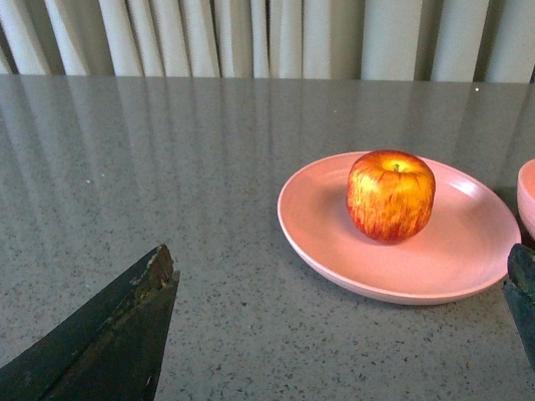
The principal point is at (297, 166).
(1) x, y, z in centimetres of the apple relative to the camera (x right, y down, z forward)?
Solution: (6.9, 2.2, 29.4)
